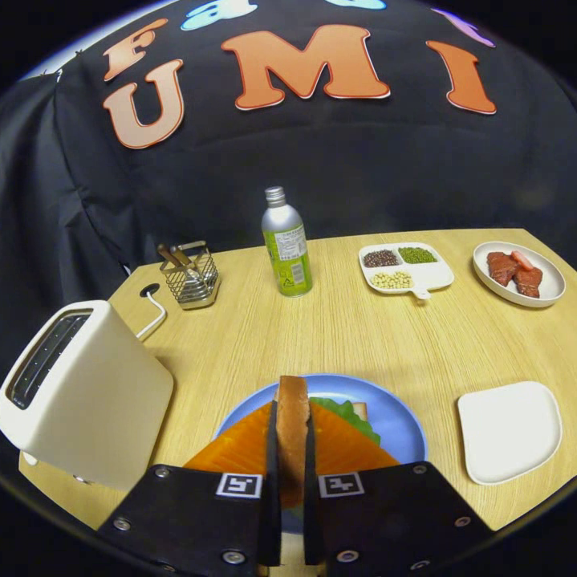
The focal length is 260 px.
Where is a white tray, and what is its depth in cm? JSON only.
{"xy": [432, 277], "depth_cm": 41.3}
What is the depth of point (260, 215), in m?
0.691
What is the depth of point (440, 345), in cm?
30.8
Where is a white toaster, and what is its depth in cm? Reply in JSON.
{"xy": [83, 397], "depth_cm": 15.7}
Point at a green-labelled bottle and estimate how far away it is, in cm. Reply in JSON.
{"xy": [282, 222], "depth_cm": 37.5}
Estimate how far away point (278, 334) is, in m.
0.385
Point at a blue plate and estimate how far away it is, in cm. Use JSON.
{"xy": [390, 415], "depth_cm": 23.5}
